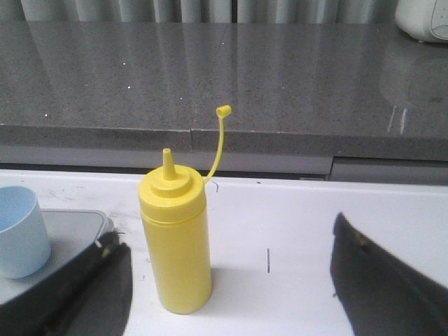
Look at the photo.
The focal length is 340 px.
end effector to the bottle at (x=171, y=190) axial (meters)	0.169
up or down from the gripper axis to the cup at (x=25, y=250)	down
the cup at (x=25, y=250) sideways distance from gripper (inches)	8.0 to the left
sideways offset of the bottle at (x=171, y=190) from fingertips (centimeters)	4.7 to the left
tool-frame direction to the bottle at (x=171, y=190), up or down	down
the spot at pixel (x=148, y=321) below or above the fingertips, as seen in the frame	below
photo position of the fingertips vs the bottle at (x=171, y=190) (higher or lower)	lower
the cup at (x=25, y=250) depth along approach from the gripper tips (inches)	7.9
